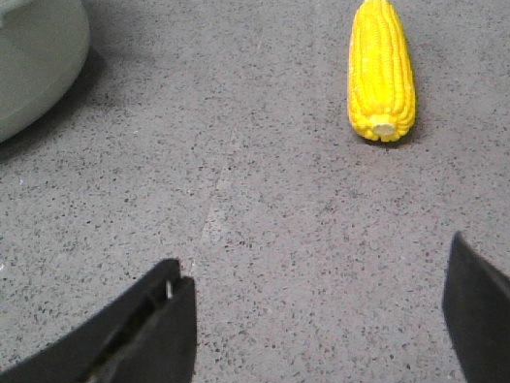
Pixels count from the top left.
gripper pushed 200 mm where it points... still short of the corn seen at (382, 94)? Write 1 for yes and 0 for no. 1
Whether the corn seen at (382, 94) is to the gripper's right. Write 1 for yes and 0 for no. 1
